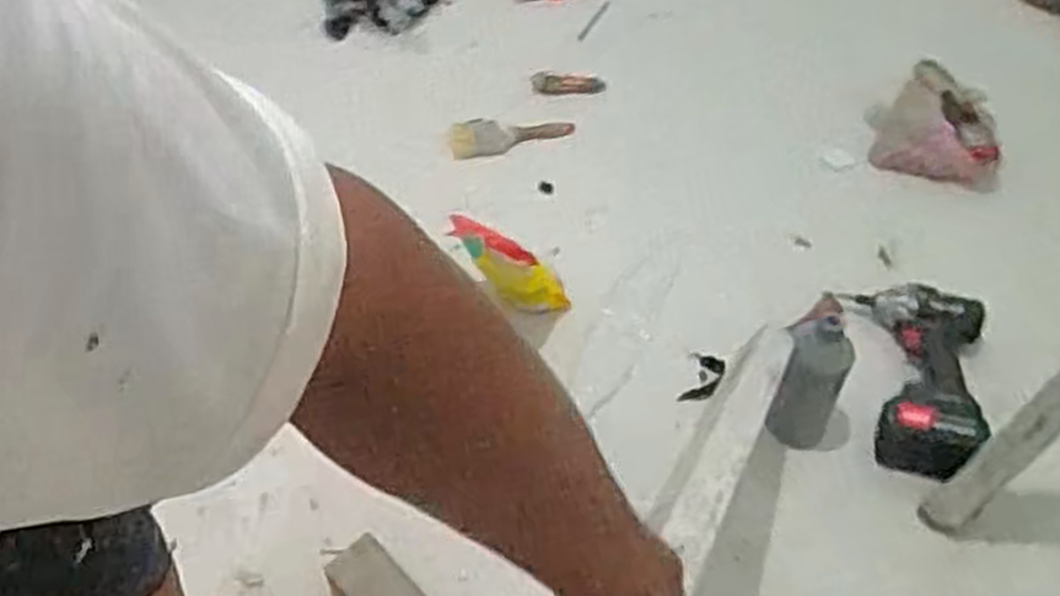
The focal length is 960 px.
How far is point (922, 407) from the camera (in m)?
1.13
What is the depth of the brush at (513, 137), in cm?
154.9
